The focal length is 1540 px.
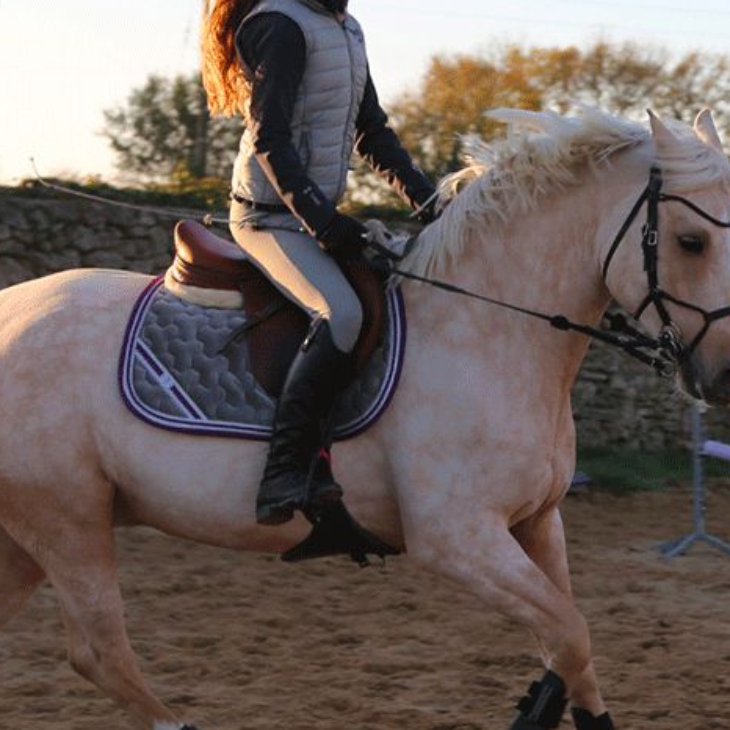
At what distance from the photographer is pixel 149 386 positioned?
4753 millimetres

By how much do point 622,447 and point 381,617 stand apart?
7.08 metres

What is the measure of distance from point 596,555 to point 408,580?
1.82m

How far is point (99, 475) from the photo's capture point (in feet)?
16.0

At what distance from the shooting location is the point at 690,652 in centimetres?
745

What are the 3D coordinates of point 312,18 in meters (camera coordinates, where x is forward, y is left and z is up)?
(4.57, 0.16, 1.02)

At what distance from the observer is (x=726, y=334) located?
13.9 feet

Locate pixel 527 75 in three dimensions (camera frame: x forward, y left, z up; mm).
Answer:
(38297, -3991, 7118)

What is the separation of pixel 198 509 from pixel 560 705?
48.8 inches

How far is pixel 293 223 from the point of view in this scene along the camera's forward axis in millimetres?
4686

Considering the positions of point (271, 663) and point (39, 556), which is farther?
point (271, 663)

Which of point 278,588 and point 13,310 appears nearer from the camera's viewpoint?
point 13,310

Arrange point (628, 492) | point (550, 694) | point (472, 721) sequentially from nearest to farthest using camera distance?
point (550, 694) → point (472, 721) → point (628, 492)

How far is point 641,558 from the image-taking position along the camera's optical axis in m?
10.4

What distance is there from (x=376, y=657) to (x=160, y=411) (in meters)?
2.89

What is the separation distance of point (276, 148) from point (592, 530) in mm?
7642

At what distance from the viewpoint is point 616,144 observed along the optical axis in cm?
456

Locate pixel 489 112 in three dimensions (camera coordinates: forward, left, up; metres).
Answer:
(4.65, -0.37, 0.76)

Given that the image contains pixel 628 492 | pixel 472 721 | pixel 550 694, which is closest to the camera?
pixel 550 694

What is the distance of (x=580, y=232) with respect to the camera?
461cm

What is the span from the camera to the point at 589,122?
4.59 metres

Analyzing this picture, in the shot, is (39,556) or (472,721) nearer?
(39,556)

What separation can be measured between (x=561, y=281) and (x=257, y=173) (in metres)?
0.99
